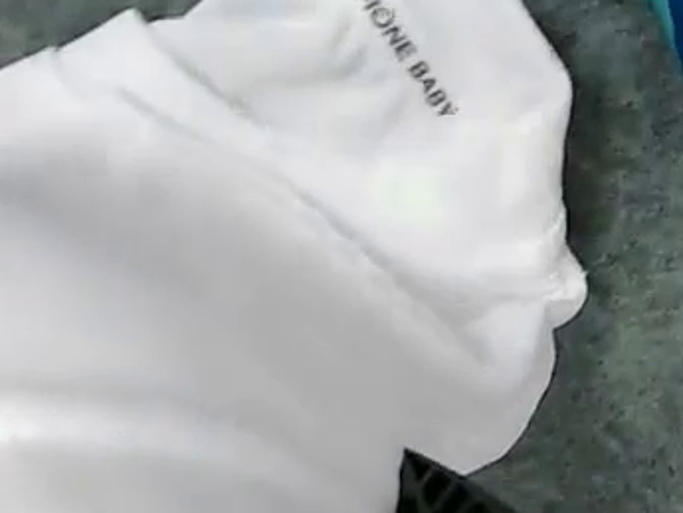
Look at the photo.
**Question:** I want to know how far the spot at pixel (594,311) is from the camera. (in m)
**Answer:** 0.186 m

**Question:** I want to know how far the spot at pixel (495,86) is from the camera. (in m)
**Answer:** 0.158 m

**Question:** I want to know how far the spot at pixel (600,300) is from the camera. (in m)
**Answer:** 0.186 m

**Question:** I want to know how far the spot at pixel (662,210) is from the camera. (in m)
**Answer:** 0.183 m

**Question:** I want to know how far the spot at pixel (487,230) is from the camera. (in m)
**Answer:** 0.160 m

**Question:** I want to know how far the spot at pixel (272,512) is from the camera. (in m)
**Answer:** 0.115 m

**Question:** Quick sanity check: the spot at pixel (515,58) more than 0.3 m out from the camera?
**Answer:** no

